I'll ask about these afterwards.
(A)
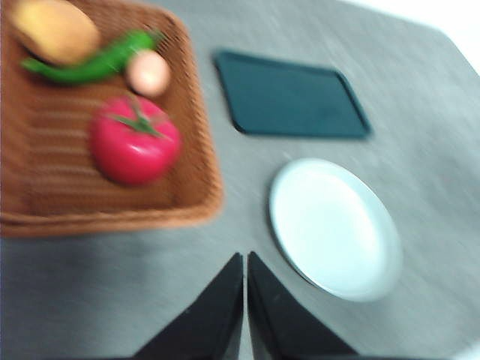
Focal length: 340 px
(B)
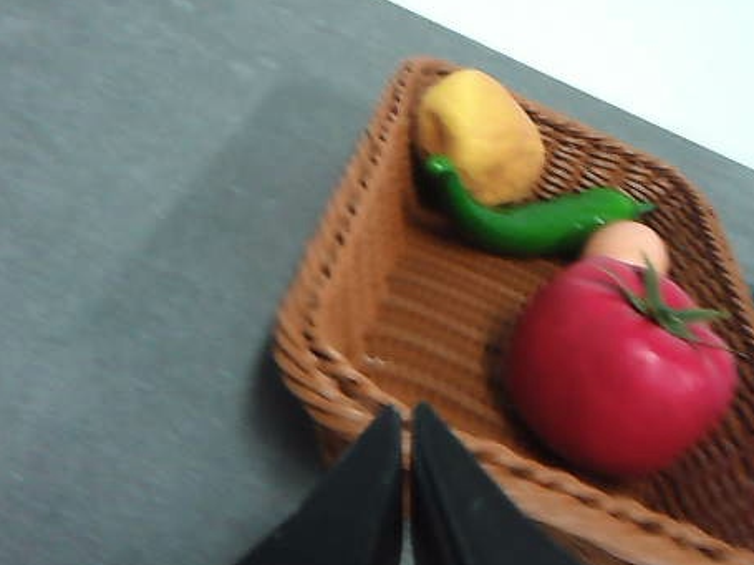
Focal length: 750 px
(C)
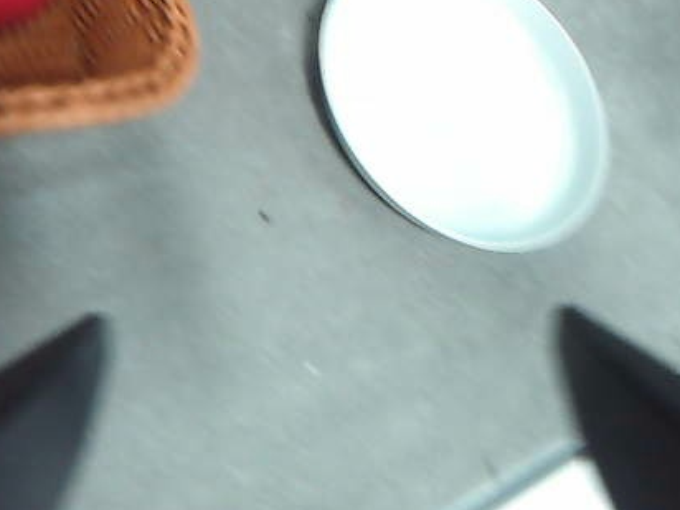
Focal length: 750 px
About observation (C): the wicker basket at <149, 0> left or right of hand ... Left
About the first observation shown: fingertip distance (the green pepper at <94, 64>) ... 13.5 inches
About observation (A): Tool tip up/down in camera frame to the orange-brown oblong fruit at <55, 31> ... Up
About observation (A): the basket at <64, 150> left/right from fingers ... Left 7.1 inches
